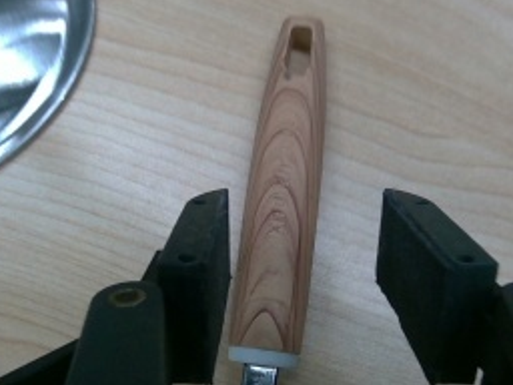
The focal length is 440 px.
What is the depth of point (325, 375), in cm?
13.7
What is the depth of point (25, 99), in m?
0.153
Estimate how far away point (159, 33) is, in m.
0.167
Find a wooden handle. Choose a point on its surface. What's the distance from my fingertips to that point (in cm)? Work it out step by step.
Where the fingertips would meet: pixel (301, 229), depth ≈ 11.2 cm
Wooden handle: pixel (281, 199), depth ≈ 13.4 cm
Forward = object depth - fingertip depth = 13.4 - 11.2 = 2.2 cm
Right of the fingertips ≈ -0.4 cm
Down from the fingertips ≈ -0.8 cm
Straight-line distance = sqrt(forward^2 + right^2 + down^2) = sqrt(2.2^2 + (-0.4)^2 + (-0.8)^2) = 2.4 cm
